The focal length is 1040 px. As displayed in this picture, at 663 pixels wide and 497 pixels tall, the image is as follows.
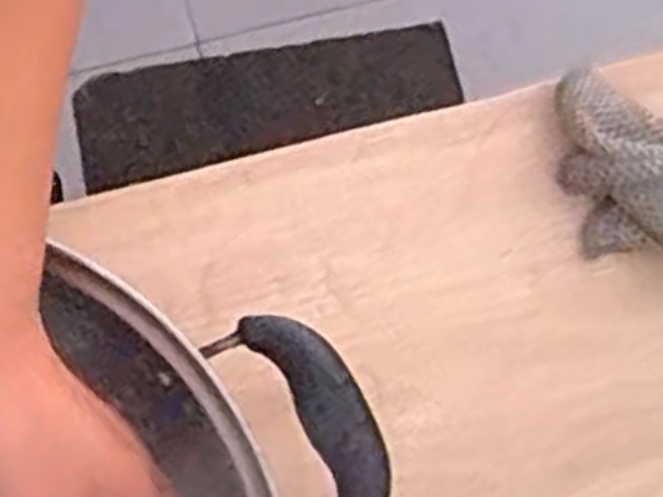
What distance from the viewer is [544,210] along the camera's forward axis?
18.50 inches

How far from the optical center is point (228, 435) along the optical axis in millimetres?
351

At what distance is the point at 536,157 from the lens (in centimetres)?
47.2

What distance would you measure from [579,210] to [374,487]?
0.576 feet

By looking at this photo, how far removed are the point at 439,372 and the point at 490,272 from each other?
0.159ft

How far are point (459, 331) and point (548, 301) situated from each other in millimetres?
40

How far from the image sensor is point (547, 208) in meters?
0.47

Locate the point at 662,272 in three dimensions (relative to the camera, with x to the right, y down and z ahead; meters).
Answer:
(0.134, 0.009, 0.468)

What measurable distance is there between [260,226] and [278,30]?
84.6 cm

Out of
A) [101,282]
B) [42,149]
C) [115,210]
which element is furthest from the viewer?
[115,210]

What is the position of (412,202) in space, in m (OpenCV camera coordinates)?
(0.034, -0.020, 0.462)

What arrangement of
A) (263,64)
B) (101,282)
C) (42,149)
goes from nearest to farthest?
(42,149) < (101,282) < (263,64)

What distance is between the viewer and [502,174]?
47.1cm

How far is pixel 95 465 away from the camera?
33.3 cm

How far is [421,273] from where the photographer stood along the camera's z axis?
1.501ft

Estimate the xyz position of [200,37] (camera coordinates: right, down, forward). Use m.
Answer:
(-0.156, -0.254, 1.233)

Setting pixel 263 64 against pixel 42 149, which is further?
pixel 263 64

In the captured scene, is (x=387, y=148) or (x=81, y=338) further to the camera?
(x=387, y=148)

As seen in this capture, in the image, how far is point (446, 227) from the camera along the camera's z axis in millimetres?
462

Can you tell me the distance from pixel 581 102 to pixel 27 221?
0.846ft

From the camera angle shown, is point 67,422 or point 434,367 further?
point 434,367

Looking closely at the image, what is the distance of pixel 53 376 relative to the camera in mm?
330

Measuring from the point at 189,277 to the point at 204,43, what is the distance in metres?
0.83
